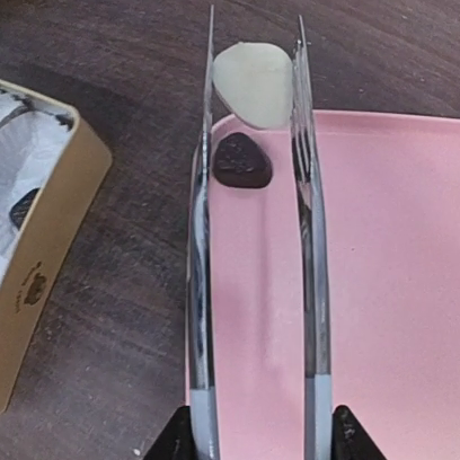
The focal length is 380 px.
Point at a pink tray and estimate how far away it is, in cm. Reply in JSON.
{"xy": [447, 304], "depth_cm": 19.4}
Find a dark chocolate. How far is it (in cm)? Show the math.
Location: (241, 164)
Edges: (242, 133), (242, 187)
Size in pixels = 187 − 133 = 54 px
Real size ≈ 2.9 cm
Distance from the camera = focal length × real size ÷ size in pixels = 380 × 2.9 ÷ 54 = 20.4 cm
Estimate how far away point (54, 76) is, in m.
0.238
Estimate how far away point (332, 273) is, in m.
0.200
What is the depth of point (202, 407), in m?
0.075
